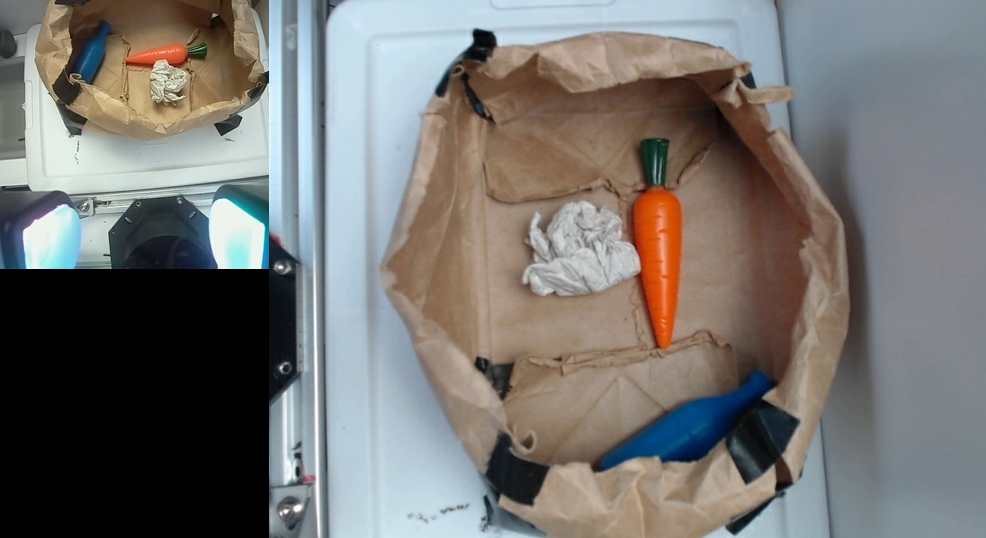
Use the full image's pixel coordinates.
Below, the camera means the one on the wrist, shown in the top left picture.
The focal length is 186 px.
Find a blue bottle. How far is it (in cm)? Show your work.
Pixel: (91, 53)
Opposite edges: (83, 46), (104, 56)
Apparent size = √((104 - 83)² + (56 - 46)²) = 23 px
Physical size ≈ 3.4 cm
Distance from the camera = focal length · physical size / apparent size = 186 · 3.4 / 23 = 27.5 cm
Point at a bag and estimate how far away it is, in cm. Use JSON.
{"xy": [135, 120], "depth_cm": 16.3}
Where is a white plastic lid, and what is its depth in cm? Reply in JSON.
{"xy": [152, 154], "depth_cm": 28.7}
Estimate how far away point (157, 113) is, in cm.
29.3
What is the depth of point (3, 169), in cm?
30.5
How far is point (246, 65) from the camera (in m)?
0.20
